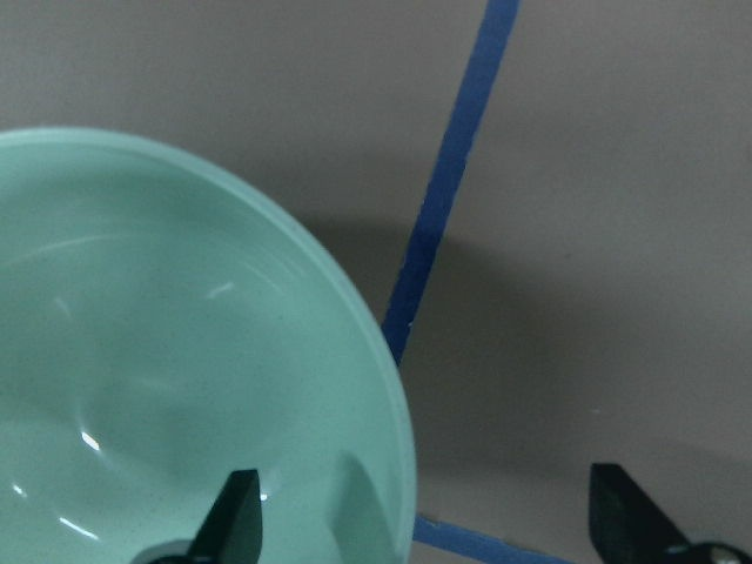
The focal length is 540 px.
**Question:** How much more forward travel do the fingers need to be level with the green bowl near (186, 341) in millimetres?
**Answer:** Approximately 19 millimetres.

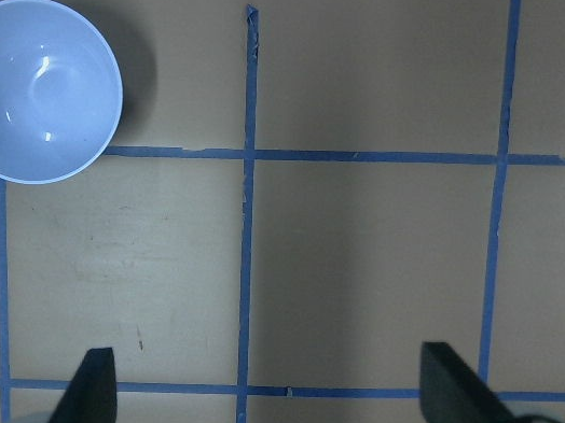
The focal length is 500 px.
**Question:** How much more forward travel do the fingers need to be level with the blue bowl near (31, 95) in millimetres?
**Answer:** Approximately 321 millimetres.

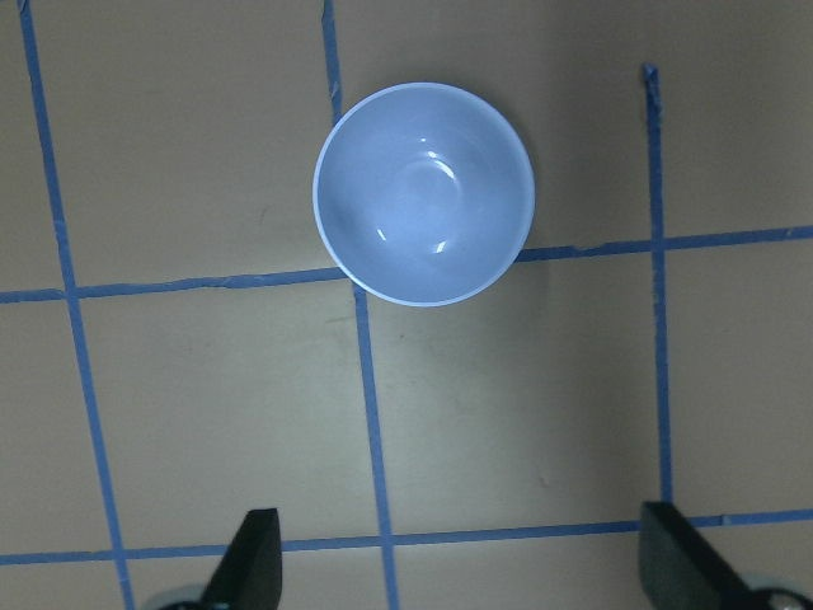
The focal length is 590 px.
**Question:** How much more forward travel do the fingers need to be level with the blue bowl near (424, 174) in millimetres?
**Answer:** Approximately 308 millimetres.

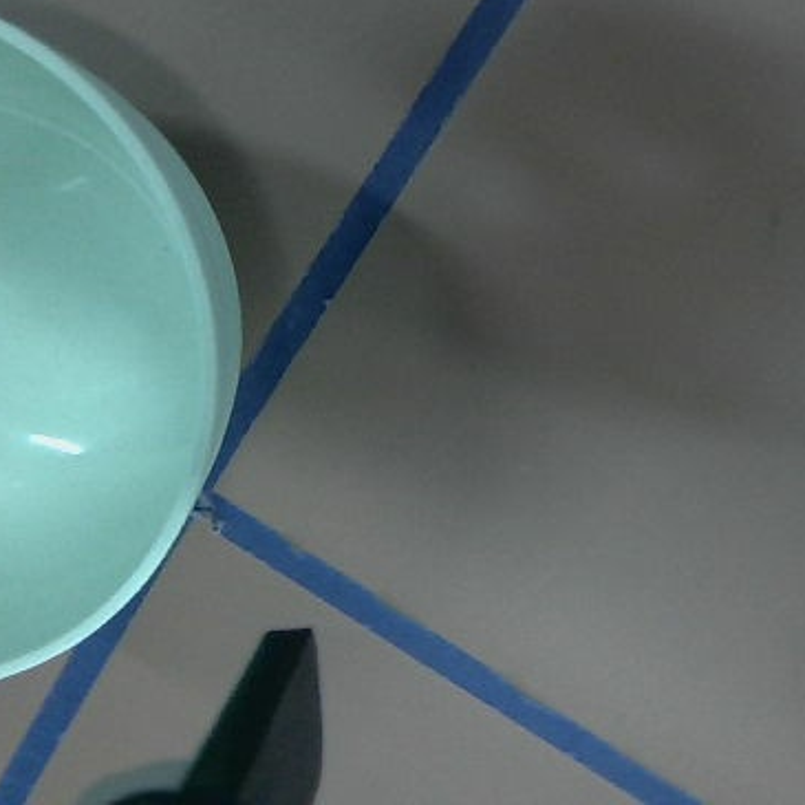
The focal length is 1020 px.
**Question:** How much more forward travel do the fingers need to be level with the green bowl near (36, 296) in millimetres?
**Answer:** Approximately 108 millimetres.

